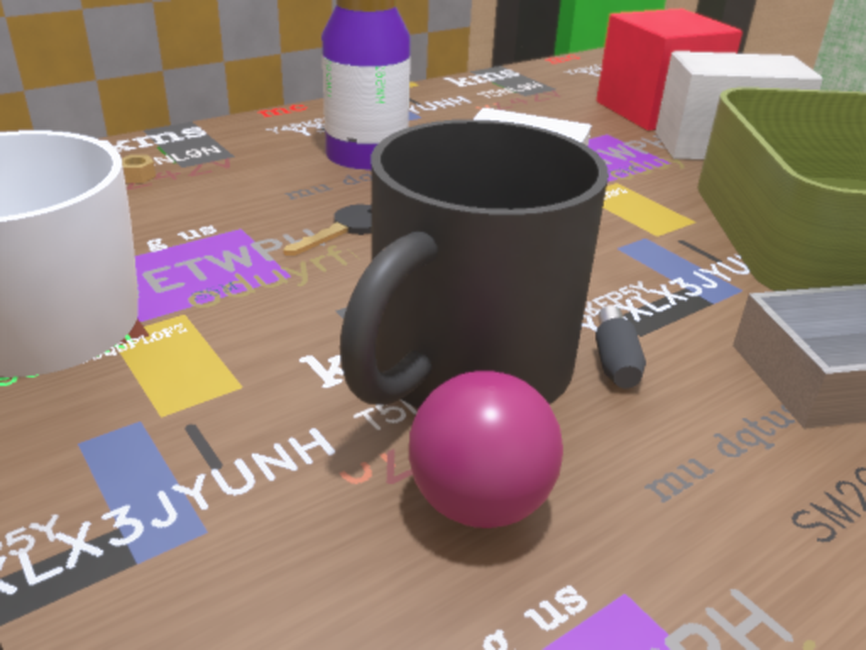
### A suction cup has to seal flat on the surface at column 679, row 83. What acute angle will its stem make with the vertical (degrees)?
90

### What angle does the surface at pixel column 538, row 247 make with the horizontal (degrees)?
90

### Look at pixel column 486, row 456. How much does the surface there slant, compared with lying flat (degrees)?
52

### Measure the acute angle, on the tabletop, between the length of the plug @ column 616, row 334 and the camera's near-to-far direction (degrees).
0

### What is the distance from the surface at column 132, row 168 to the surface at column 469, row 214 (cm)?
24.3

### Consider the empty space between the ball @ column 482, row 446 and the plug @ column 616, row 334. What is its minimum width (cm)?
5.1

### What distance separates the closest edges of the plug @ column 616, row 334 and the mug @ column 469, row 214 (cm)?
0.8

